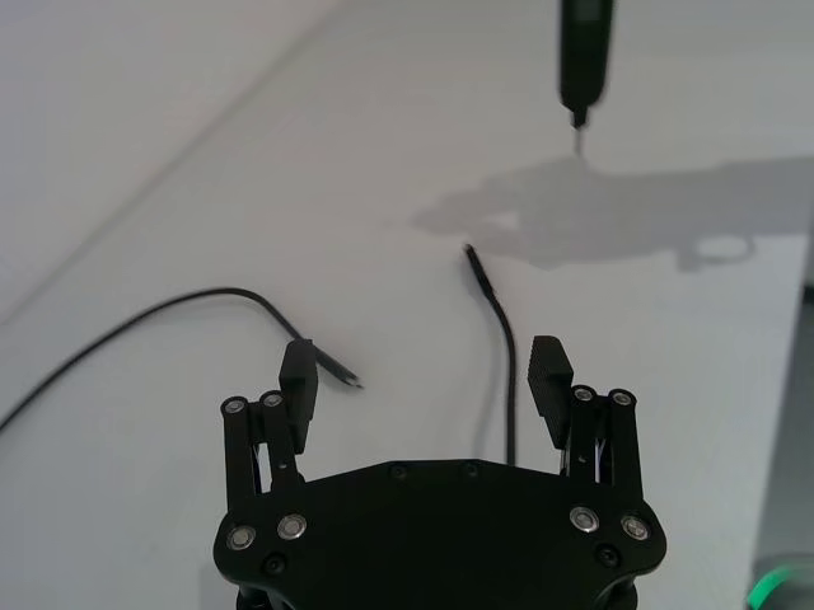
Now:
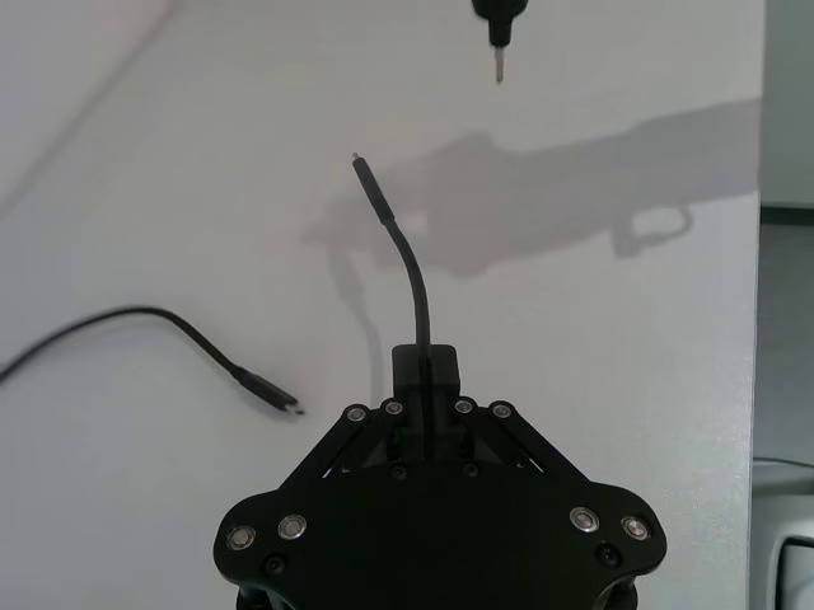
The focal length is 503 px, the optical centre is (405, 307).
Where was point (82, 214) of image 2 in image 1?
[189, 205]
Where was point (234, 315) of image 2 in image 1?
[310, 300]
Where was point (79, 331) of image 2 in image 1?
[177, 301]
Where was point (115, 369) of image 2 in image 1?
[203, 335]
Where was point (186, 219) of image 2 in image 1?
[276, 215]
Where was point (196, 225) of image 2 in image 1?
[285, 221]
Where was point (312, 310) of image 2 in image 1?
[379, 302]
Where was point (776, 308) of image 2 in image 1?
out of view
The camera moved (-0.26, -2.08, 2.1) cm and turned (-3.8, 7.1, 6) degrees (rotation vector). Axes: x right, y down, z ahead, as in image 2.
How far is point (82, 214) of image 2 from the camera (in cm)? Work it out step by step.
In image 1: (189, 205)
Lens distortion: small
With the camera's turn undone = (189, 205) rotated by (3.8, -7.1, -6) degrees = (94, 190)
Parallax in y = 190 - 214 = -24 px
Pixels from centre = 190 - 307 = -117 px
Depth = (focal length * move down - pixels from centre * move ahead) / parallax = (503 * (-2.08) - (-117) * 2.1) / (-24) = (-1046.24 - (-245.7)) / (-24) = -800.54 / (-24) = 33.4 cm
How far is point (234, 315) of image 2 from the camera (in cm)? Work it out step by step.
In image 1: (310, 300)
Lens distortion: small
With the camera's turn undone = (310, 300) rotated by (3.8, -7.1, -6) degrees = (241, 279)
Parallax in y = 279 - 315 = -36 px
Pixels from centre = 279 - 307 = -28 px
Depth = (focal length * move down - pixels from centre * move ahead) / parallax = (503 * (-2.08) - (-28) * 2.1) / (-36) = (-1046.24 - (-58.8)) / (-36) = -987.44 / (-36) = 27.4 cm
